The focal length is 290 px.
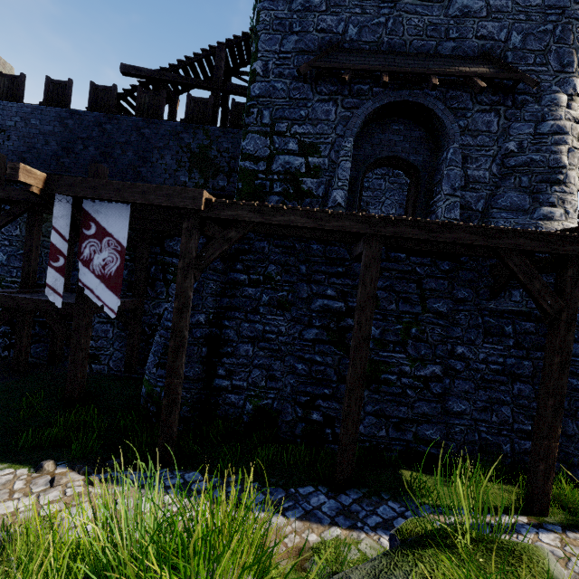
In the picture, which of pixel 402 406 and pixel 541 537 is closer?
pixel 541 537

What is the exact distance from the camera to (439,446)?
306 inches

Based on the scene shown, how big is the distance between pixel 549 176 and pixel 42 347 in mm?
18809

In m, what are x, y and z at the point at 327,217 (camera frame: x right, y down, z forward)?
(0.81, -1.52, 6.10)

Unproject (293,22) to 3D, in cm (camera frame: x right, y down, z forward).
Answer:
(13, -828, 897)

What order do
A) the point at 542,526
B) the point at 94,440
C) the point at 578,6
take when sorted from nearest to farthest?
the point at 542,526, the point at 94,440, the point at 578,6

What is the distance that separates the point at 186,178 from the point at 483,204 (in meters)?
10.3

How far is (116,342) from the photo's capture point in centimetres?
1196

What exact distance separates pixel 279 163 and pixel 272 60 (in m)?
3.22

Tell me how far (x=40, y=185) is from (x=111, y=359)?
310 inches

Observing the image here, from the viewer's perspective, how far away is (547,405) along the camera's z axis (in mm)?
5828

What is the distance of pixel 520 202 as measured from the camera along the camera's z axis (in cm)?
824

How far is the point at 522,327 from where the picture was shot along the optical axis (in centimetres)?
789

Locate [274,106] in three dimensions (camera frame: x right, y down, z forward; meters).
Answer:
(-0.47, -5.73, 9.05)

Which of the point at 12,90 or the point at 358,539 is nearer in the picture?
the point at 358,539

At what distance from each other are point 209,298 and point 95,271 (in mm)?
2786

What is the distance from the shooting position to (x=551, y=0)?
27.3ft

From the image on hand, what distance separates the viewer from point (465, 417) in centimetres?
767

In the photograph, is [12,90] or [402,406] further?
[12,90]

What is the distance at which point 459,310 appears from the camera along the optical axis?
8.19 m

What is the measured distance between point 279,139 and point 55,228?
6470mm

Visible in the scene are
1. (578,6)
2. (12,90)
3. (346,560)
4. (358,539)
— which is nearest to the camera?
(346,560)

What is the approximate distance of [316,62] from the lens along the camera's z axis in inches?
322
